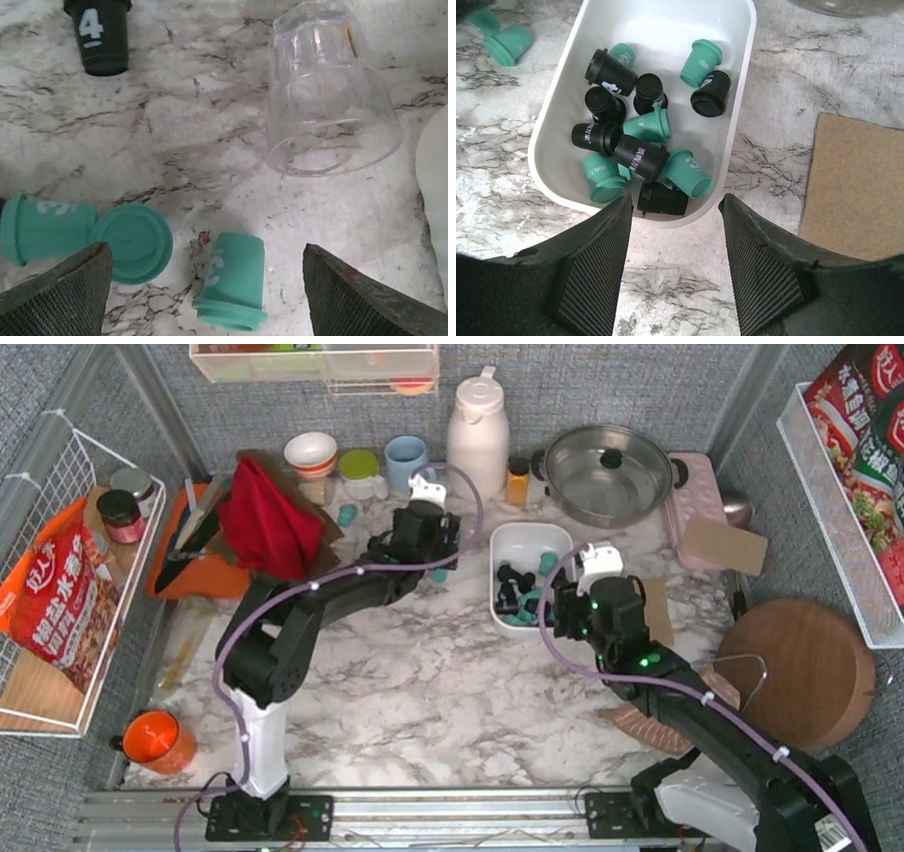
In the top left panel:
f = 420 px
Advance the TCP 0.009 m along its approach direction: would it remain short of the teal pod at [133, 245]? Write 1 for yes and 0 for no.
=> 1
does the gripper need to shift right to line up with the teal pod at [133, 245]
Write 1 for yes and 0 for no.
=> 0
